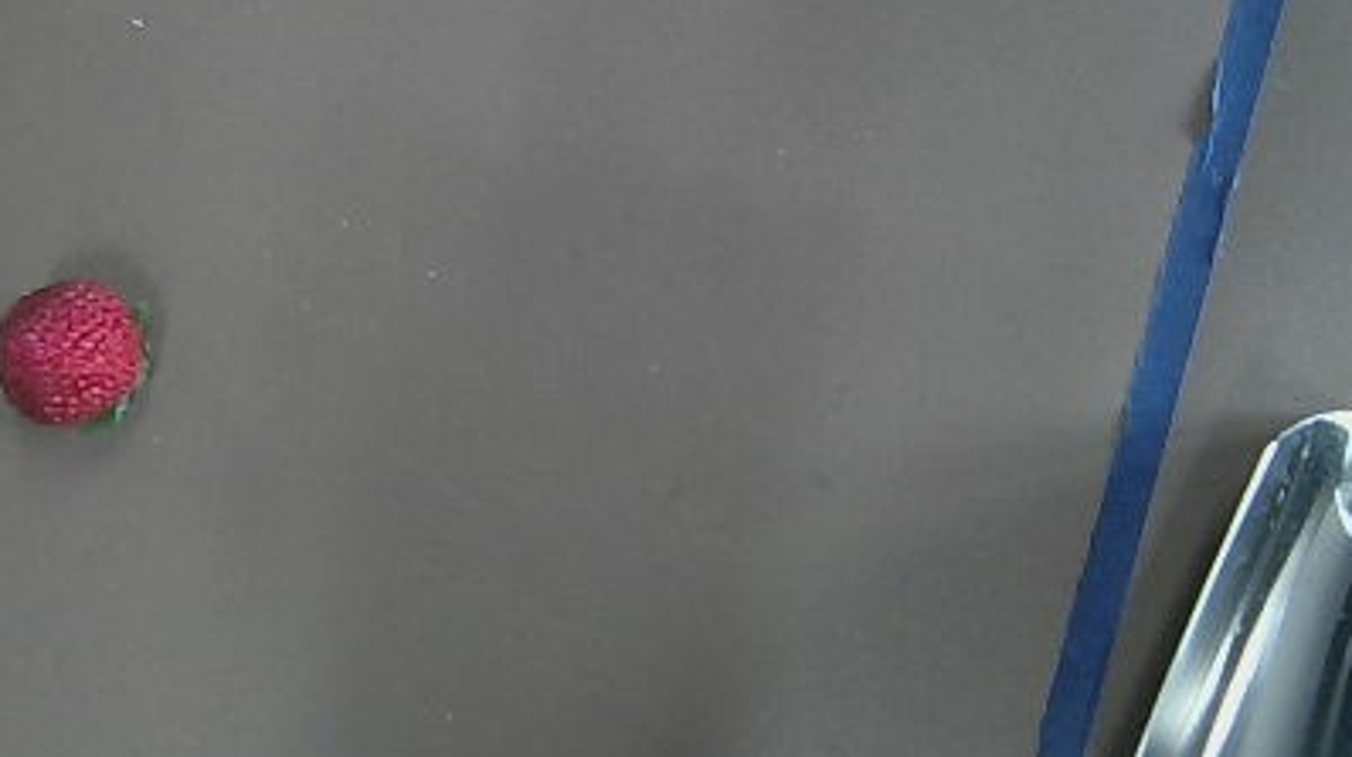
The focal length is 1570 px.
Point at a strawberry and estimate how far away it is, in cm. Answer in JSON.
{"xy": [69, 341], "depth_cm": 33.6}
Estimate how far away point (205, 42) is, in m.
0.36
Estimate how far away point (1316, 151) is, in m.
0.33
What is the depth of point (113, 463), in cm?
35.8
